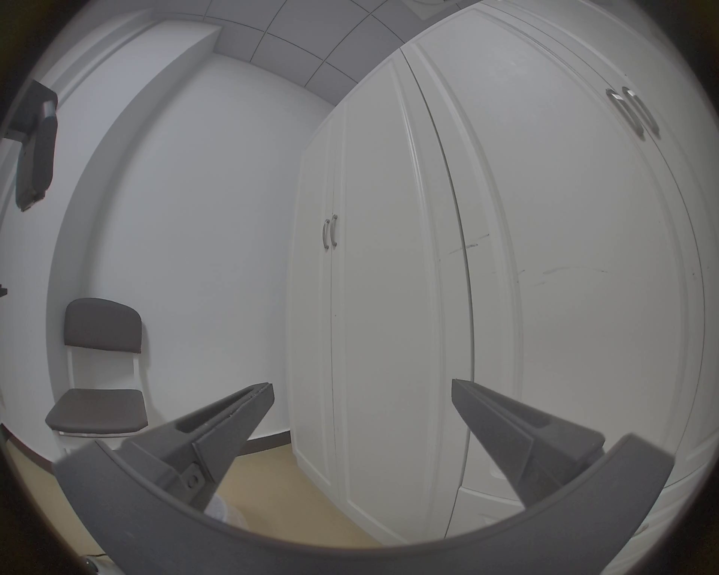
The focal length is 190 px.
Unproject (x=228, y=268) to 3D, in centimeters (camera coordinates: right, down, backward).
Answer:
(-68.0, -10.8, -88.9)

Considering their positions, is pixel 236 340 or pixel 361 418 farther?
pixel 236 340

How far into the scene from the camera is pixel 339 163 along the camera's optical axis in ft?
2.078

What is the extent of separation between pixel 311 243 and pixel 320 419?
644mm

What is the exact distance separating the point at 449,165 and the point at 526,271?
0.783 ft

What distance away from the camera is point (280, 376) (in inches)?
39.49

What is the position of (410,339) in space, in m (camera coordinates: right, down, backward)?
(0.099, 0.098, -0.362)

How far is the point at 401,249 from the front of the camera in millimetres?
397

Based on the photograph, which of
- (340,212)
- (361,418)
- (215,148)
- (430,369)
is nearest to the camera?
(430,369)

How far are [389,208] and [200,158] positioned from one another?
118.0 centimetres

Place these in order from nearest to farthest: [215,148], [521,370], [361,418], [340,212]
[521,370] < [361,418] < [340,212] < [215,148]

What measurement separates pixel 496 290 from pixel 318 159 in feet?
2.943

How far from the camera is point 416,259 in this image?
14.43 inches

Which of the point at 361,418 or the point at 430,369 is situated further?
the point at 361,418

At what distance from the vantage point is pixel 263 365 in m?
0.951

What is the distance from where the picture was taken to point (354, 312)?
19.49 inches

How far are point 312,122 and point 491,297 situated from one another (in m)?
1.924

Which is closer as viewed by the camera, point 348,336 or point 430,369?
point 430,369

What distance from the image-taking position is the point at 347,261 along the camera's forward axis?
0.538 metres

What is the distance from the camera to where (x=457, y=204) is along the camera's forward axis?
30.1 cm

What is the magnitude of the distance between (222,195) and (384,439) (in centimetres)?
129.6

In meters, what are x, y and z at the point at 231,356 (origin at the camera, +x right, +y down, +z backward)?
(-0.650, 0.342, -0.847)

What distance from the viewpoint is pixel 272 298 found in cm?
103.8
